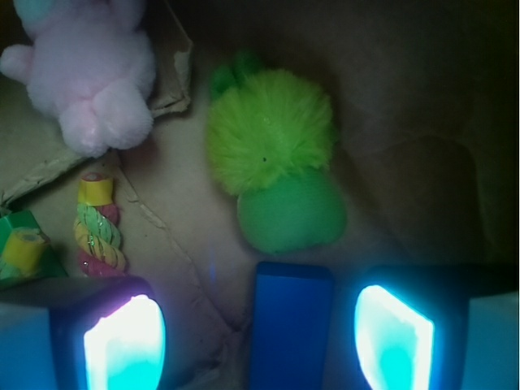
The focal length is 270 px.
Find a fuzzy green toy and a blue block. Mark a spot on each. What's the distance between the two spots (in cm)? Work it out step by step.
Fuzzy green toy: at (271, 133), depth ≈ 9.2 cm
Blue block: at (293, 294), depth ≈ 10.6 cm
Offset in the image plane ≈ 6.1 cm
Depth offset = 10.6 - 9.2 = 1.4 cm
Straight-line distance = sqrt(offset in the image plane^2 + depth offset^2) = sqrt(6.1^2 + 1.4^2) = 6.3 cm
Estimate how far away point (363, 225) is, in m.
0.121
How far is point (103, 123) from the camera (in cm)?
8.2
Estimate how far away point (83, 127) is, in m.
0.084
